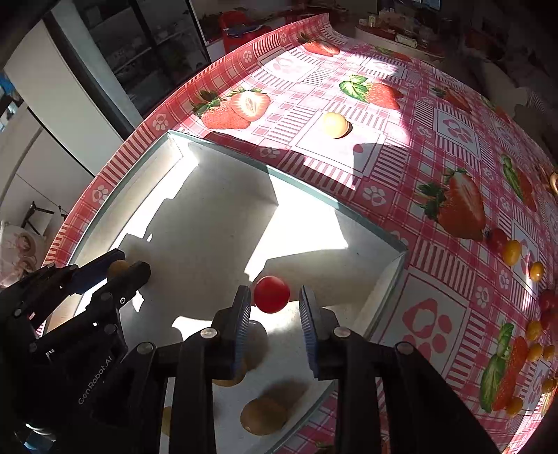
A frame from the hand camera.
[INFO] the surface at (x=371, y=245) or the surface at (x=181, y=88) in front: surface at (x=371, y=245)
[INFO] the surface at (x=299, y=236) distance from viewpoint (millimetres): 143
[INFO] closest to lens, the surface at (x=203, y=215) or the surface at (x=219, y=346): surface at (x=219, y=346)
